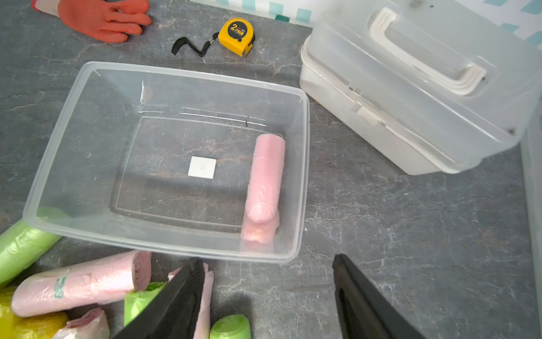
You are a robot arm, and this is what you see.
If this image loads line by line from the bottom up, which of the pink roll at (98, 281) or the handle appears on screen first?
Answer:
The pink roll.
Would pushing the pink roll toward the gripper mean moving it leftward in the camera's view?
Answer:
No.
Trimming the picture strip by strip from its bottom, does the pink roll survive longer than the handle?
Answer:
No.
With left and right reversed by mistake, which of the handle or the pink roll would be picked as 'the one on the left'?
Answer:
The handle.
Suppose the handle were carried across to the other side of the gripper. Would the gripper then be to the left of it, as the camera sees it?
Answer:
No.
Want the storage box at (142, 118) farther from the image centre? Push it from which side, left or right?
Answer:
Right.
